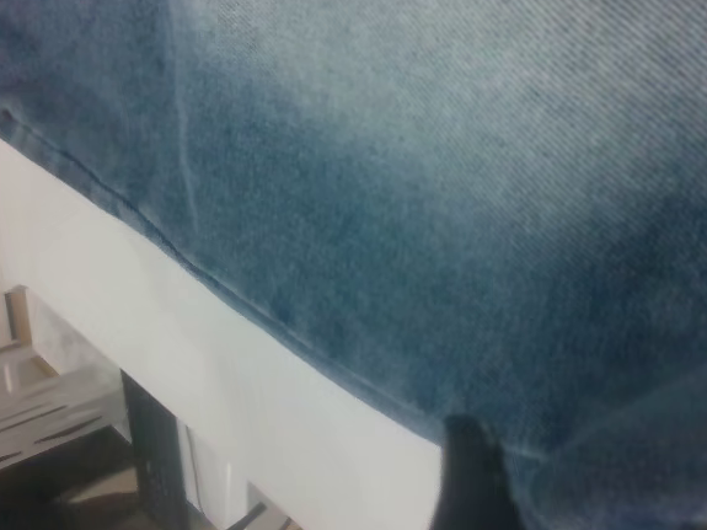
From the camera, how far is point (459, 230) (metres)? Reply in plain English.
The camera is 0.169 meters from point (459, 230).
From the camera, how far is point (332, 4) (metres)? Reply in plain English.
The camera is 0.173 meters from point (332, 4).
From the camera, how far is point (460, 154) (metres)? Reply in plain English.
The camera is 0.161 meters from point (460, 154).
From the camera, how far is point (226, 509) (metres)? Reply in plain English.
The camera is 1.138 meters from point (226, 509).
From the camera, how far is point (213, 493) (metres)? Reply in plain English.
The camera is 1.158 meters from point (213, 493).
